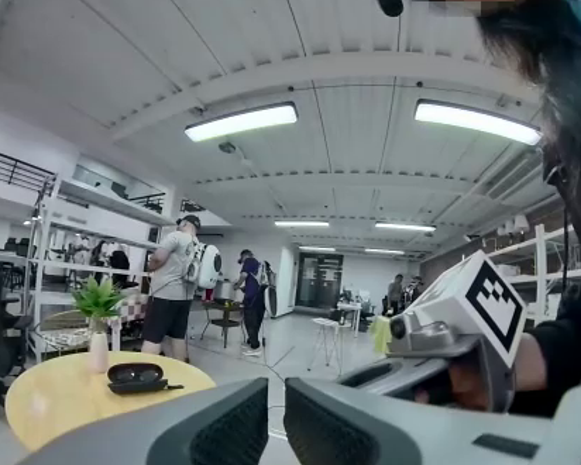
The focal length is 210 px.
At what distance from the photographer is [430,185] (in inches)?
119.48

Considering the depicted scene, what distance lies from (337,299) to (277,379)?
337.8 cm

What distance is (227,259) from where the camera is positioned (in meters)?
5.117

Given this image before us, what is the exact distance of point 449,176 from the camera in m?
2.896

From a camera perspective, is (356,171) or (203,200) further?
(203,200)

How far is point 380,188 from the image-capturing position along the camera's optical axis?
11.738ft

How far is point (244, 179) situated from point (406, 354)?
12.633ft

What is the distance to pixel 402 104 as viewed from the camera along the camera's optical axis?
75.86 inches

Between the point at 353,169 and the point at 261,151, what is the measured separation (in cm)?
137.0

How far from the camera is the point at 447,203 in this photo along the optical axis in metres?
3.627

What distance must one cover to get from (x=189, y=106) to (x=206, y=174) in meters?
1.823

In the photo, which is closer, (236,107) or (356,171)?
(236,107)

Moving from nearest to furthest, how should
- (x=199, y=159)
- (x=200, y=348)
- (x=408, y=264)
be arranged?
(x=200, y=348) → (x=199, y=159) → (x=408, y=264)

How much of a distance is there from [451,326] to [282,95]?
238.0 centimetres

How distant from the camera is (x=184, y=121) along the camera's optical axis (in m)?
2.353

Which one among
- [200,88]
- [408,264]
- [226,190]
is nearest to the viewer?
[200,88]

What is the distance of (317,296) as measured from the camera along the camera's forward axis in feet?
17.051

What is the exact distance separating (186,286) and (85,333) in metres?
0.950

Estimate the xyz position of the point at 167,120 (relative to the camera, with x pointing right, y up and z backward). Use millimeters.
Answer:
(-1448, 1432, -2297)

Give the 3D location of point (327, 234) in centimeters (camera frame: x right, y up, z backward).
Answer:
(91.6, -4.0, -525.4)

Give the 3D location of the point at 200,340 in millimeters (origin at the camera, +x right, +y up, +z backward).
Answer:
(-1440, -1704, -2933)

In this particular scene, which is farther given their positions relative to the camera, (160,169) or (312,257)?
(312,257)

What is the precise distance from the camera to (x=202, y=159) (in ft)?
10.509
